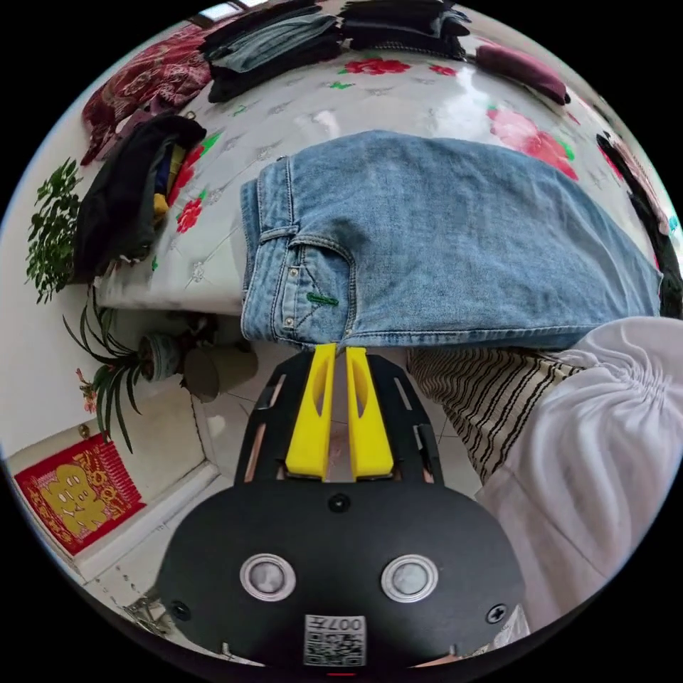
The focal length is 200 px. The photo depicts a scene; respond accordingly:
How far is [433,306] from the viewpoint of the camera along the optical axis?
0.17 meters

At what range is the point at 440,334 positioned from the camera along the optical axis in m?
0.18

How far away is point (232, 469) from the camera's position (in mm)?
1392

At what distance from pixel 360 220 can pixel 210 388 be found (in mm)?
1017

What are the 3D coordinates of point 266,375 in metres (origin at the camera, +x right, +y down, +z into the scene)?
(-0.469, 0.171, 1.141)

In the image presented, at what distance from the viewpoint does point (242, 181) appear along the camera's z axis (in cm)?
22.6

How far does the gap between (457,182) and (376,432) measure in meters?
0.25

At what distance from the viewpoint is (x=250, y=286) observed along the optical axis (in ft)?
0.64

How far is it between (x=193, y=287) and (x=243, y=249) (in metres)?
0.11

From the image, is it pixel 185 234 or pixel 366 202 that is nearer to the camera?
pixel 366 202

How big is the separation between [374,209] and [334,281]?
8.4 centimetres

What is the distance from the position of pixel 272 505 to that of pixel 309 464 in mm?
19

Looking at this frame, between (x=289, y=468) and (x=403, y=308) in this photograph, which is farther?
(x=403, y=308)

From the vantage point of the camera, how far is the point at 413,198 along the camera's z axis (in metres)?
0.17

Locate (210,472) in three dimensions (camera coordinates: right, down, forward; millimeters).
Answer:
(-1346, 1262, 1508)

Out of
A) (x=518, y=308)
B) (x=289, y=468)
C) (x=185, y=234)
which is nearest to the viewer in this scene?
(x=289, y=468)

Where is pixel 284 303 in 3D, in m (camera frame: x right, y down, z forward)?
(-0.061, -0.044, 0.196)

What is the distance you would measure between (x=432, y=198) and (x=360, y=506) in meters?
0.25

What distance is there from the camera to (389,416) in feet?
0.26

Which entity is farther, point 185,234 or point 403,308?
point 185,234

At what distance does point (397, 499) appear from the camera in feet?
0.15

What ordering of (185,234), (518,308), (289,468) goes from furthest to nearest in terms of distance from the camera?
(185,234) > (518,308) > (289,468)

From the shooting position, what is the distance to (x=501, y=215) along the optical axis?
158mm
